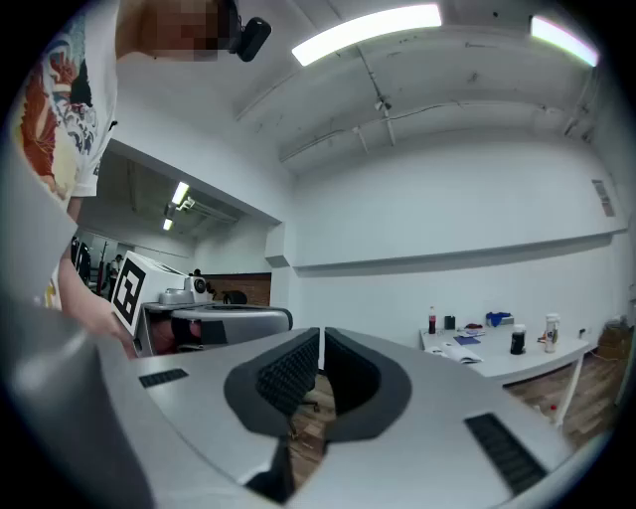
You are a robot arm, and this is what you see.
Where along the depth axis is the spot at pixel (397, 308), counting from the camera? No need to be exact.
149 centimeters.

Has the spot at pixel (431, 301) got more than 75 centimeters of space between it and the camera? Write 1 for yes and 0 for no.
1

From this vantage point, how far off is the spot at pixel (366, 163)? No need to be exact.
191 centimeters, roughly.

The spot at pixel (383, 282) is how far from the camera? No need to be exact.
164 centimeters or so.

